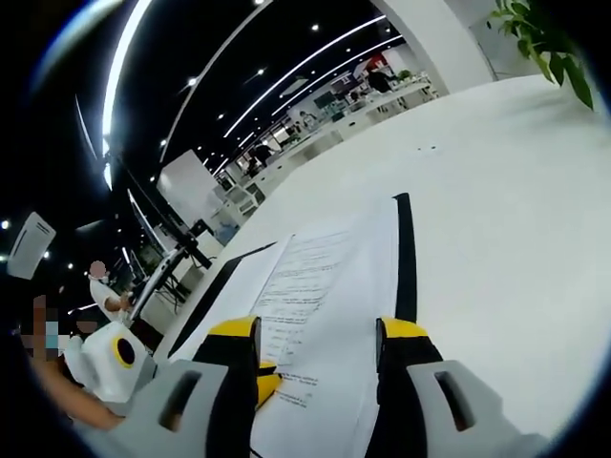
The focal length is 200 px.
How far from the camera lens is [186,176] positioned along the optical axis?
3727 millimetres

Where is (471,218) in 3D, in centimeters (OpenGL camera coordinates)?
(15.1, 1.5, -14.9)

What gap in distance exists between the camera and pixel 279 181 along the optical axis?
263.8 centimetres

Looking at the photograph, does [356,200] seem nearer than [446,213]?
No

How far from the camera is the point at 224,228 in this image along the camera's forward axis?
12.285 feet

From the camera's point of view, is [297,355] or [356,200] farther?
[356,200]

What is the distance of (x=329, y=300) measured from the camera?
0.593 ft

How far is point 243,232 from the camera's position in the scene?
2.248ft

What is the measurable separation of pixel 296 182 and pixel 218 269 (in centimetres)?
44.0

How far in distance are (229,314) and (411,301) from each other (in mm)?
264

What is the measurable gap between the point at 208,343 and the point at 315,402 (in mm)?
90

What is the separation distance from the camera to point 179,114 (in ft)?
8.01

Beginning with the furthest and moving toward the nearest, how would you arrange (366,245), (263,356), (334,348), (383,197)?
(383,197), (366,245), (263,356), (334,348)

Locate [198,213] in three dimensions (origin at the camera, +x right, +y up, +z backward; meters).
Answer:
(-2.462, 0.429, -3.797)

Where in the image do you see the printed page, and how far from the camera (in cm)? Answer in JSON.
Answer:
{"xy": [325, 277], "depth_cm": 21.2}

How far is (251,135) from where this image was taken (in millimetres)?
5088

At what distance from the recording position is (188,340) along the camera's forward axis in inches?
11.96

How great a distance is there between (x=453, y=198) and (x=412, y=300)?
129 mm
